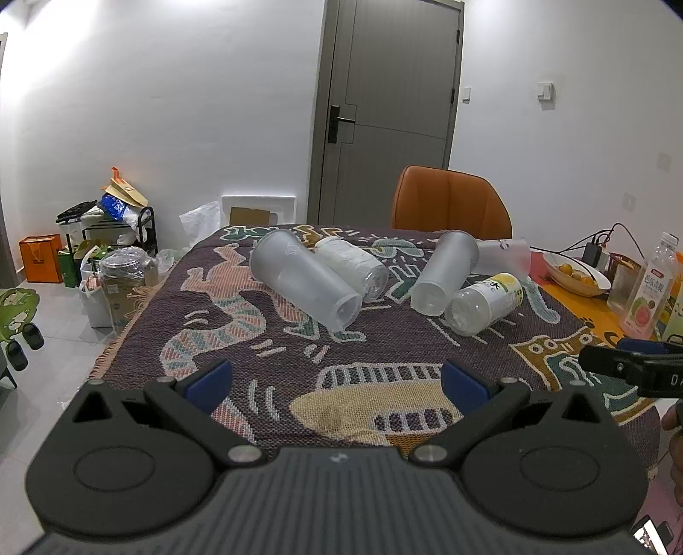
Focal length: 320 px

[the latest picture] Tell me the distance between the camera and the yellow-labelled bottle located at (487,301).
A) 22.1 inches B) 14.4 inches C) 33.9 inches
B
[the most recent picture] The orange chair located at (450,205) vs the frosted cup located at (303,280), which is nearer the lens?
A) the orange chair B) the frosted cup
B
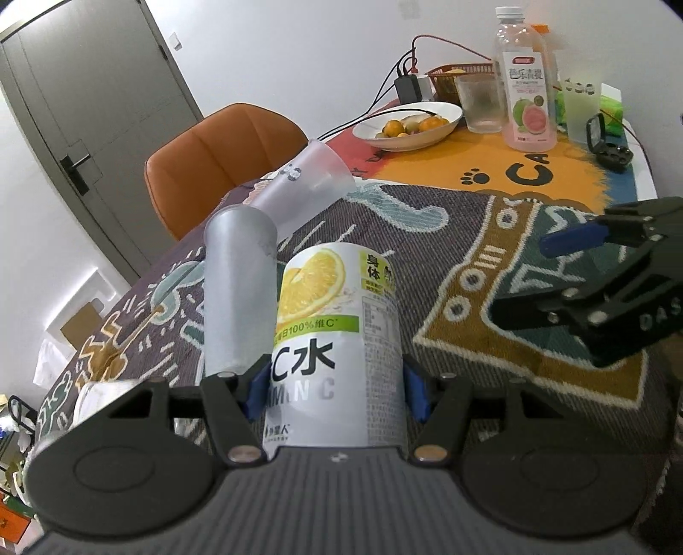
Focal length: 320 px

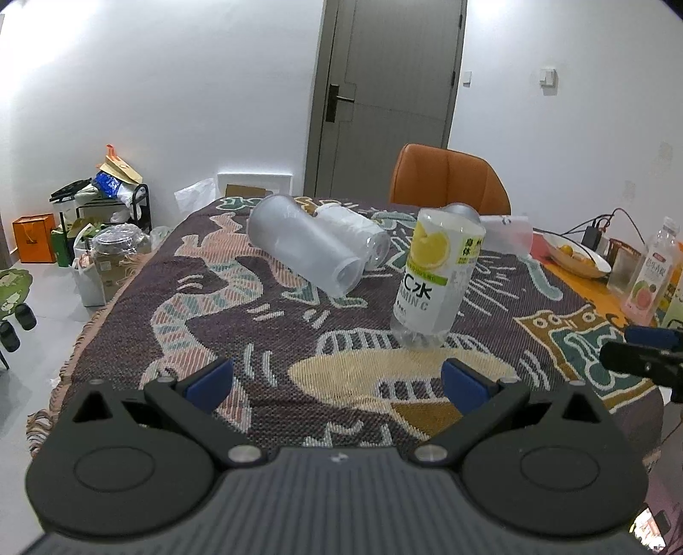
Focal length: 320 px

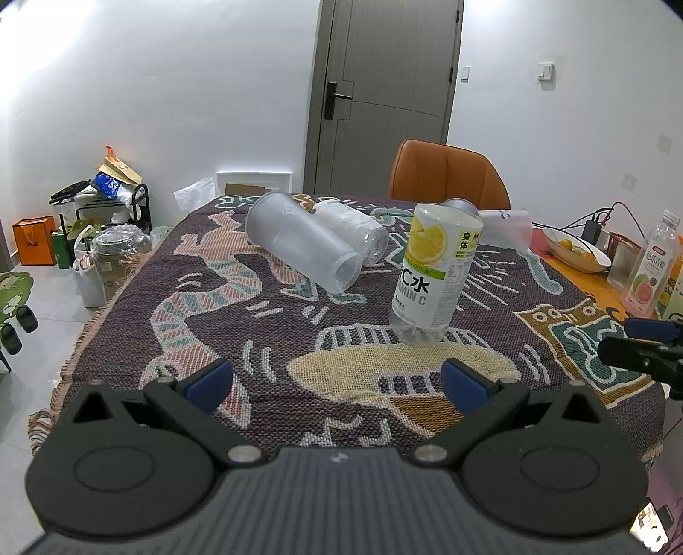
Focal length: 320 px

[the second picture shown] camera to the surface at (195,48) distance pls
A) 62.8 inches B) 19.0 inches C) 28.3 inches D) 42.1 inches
D
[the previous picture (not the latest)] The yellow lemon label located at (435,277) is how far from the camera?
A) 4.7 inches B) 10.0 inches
B
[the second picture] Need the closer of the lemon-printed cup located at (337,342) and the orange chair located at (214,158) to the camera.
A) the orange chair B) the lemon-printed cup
B
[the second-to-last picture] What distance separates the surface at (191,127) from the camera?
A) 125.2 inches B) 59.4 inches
B
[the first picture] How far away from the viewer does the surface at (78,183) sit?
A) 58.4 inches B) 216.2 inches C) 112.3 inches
A
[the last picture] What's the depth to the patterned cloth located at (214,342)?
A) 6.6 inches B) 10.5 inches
B
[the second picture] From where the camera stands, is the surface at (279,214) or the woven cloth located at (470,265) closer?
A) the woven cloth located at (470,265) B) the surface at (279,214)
A
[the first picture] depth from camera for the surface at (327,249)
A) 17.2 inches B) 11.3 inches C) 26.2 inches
A
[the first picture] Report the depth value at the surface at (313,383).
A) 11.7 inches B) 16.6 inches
A
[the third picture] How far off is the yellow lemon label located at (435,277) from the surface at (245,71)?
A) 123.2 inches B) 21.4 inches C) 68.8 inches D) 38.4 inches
C
